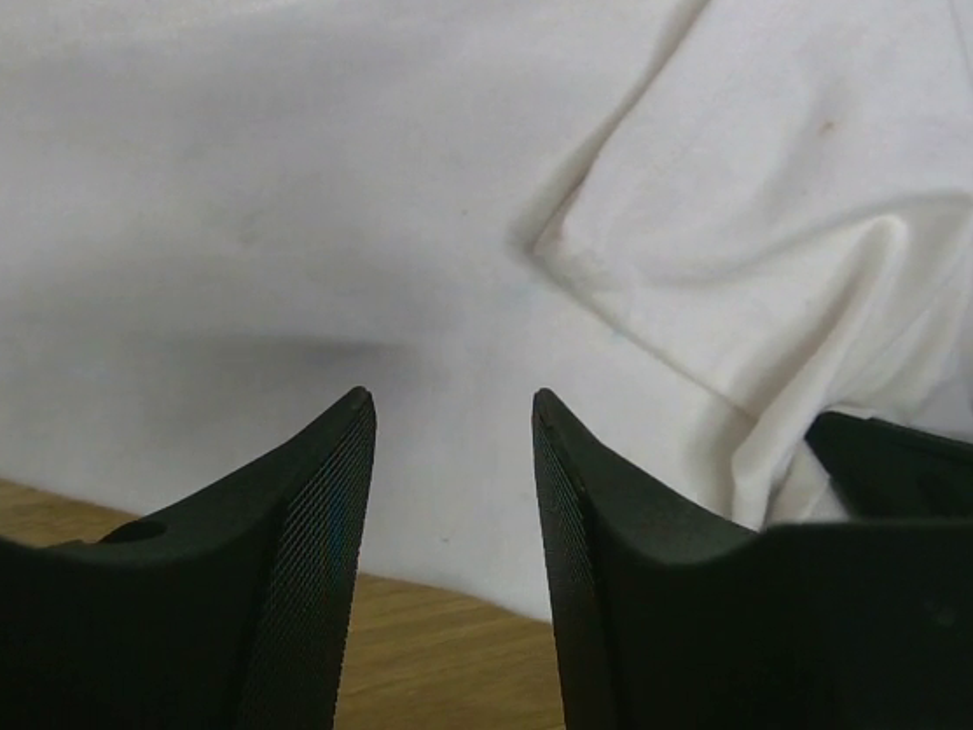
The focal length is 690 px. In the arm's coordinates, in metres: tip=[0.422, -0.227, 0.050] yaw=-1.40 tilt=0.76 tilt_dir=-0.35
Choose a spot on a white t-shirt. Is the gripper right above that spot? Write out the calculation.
White t-shirt: pixel (650, 154)
Where the gripper would land: (403, 367)
Offset right in the image ≈ 0.074 m
Offset up in the image ≈ 0.053 m
Image right, in the arm's axes = (cos(yaw), sin(yaw)) = (cos(-1.40), sin(-1.40)) = (0.170, -0.985)
Image up, in the arm's axes = (-sin(yaw), cos(yaw)) = (0.985, 0.170)
Move = offset right * image right + offset up * image up = 0.074 * (0.170, -0.985) + 0.053 * (0.985, 0.170) = (0.065, -0.064) m
Goal = tip + move = (0.422, -0.227) + (0.065, -0.064) = (0.487, -0.291) m
Length of the move = sqrt(0.065^2 + (-0.064)^2) = 0.091 m
Lined up (within 0.02 m)? 0.091 >= 0.02, so no
